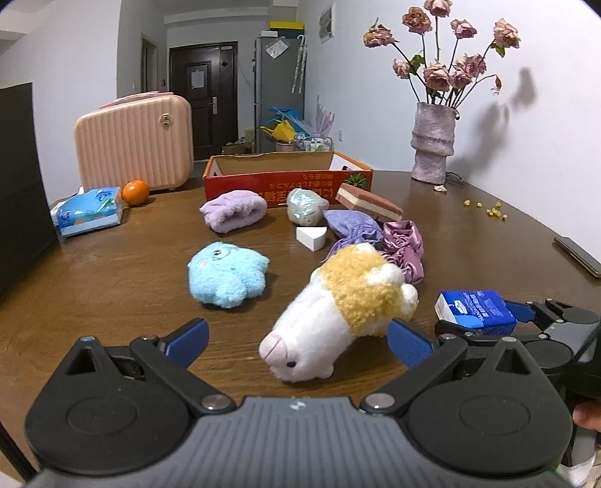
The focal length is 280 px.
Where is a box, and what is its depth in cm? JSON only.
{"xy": [253, 176], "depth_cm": 48.7}
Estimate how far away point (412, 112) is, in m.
1.11
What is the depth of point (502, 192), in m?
0.69
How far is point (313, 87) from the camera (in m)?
2.51
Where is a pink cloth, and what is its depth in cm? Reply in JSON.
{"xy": [403, 244], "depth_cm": 31.6}
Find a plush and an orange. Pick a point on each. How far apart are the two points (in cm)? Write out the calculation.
Plush: pixel (226, 275), depth ~ 27.9 cm
Orange: pixel (134, 193), depth ~ 53.3 cm
Difference in the image plane ~ 32.4 cm
Depth difference = 53.3 - 27.9 = 25.4 cm
Total distance = sqrt(difference in the image plane**2 + depth difference**2) = sqrt(32.4**2 + 25.4**2) = 41.2 cm
